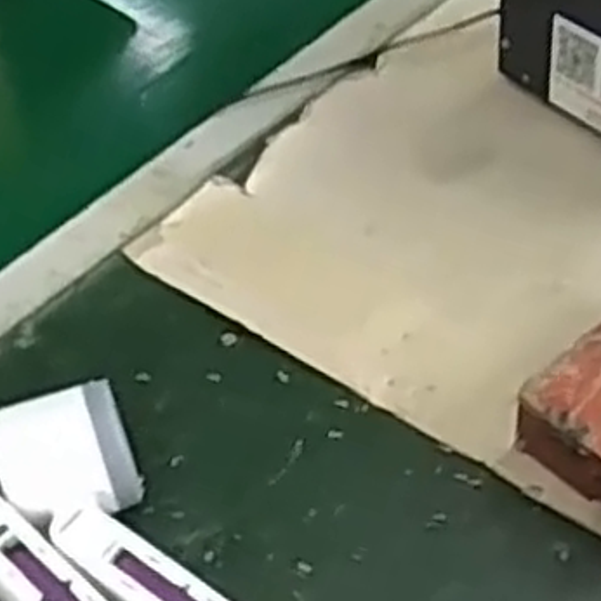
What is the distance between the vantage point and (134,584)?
1.644 ft

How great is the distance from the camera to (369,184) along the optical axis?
0.713 m

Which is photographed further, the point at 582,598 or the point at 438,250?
the point at 438,250

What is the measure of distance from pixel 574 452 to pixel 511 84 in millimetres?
307

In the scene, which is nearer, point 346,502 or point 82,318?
point 346,502

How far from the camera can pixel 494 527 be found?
0.550 meters

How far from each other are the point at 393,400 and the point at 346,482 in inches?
2.12

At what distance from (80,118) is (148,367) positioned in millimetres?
428

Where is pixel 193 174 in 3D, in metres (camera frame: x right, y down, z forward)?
(-0.061, -0.073, 0.729)

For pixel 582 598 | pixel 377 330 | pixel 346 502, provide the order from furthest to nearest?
pixel 377 330 → pixel 346 502 → pixel 582 598

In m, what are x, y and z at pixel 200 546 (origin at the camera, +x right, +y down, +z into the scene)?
(-0.045, 0.112, 0.554)

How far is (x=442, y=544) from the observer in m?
0.548

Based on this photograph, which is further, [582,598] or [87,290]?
[87,290]

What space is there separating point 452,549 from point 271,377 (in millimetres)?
137

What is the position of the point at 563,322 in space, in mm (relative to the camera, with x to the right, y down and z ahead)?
(139, 11, 631)

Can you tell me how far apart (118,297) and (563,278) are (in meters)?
0.240

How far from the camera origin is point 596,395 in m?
0.541

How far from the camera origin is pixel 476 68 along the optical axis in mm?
784

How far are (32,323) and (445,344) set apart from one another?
0.218 meters

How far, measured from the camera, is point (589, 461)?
53.5cm

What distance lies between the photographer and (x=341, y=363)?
625 millimetres

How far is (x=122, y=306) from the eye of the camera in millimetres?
665

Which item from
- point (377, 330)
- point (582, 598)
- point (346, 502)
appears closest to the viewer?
point (582, 598)
